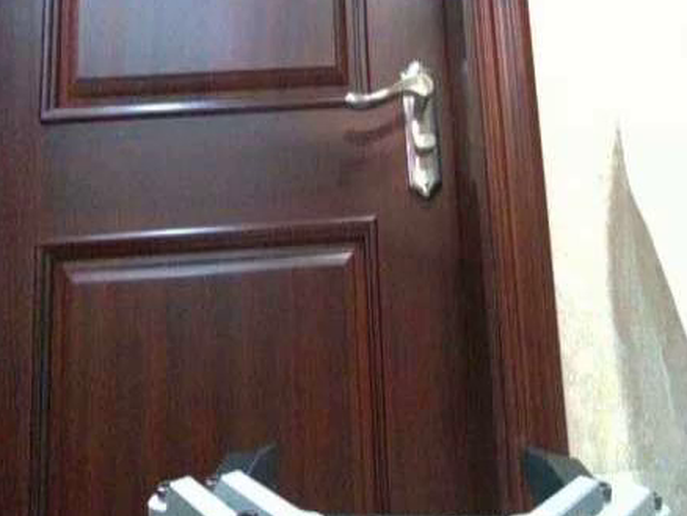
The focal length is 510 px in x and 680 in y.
The estimated depth of point 389,232 from the camera is 0.696 m.
The estimated depth of point 422,316 from the camera is 0.678 m.
The estimated depth of point 170,253 from the camera is 0.698 m.
The estimated depth of point 135,173 from the camera is 0.715 m.
The estimated depth of point 301,283 from the camera is 0.689 m.
